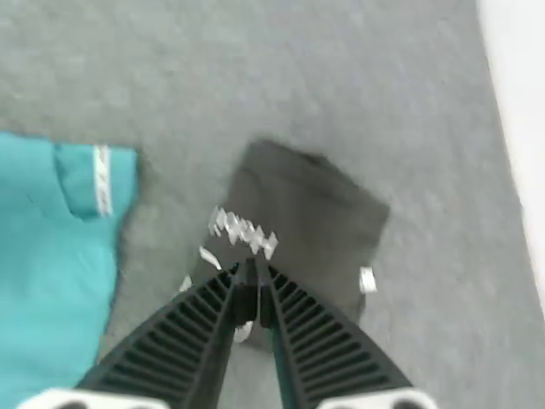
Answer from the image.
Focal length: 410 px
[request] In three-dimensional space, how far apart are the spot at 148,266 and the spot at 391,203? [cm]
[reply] 23.6 cm
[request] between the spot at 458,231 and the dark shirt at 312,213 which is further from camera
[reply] The spot at 458,231
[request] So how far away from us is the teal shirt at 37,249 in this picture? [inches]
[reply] 12.1 in
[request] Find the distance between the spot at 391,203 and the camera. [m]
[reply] 0.410 m
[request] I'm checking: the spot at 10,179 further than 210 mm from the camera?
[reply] Yes
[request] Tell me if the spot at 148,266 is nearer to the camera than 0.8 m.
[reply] Yes
